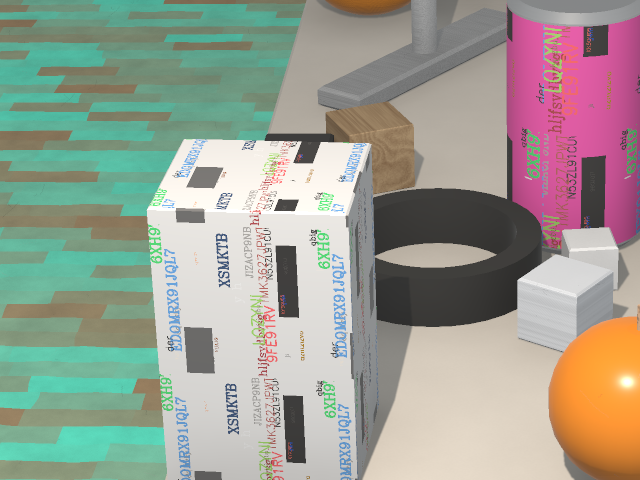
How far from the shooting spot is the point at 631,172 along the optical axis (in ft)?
3.419

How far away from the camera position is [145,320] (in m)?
2.555

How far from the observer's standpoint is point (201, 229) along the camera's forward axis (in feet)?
2.727

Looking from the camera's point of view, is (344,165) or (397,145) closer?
(344,165)

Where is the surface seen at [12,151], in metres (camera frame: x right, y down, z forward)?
(-0.421, -0.121, 3.026)

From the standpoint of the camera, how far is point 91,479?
2.242 metres

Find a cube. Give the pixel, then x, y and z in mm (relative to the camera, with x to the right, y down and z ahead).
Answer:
(384,140), at (33, -50, 1116)

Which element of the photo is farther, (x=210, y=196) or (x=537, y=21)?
(x=537, y=21)

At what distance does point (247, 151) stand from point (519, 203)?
219mm

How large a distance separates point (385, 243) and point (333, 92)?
0.185m

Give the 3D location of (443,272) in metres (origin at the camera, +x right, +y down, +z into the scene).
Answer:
(0.055, 0.015, 0.989)

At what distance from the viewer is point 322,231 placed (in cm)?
82.4

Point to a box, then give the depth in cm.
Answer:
(266, 309), 84.2 cm

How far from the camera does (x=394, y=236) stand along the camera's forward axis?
106.6 cm

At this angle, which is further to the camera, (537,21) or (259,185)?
(537,21)

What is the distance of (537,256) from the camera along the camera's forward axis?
1.014 metres

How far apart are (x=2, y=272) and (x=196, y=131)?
478 mm

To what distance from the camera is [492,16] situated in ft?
4.352

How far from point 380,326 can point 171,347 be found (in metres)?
0.164
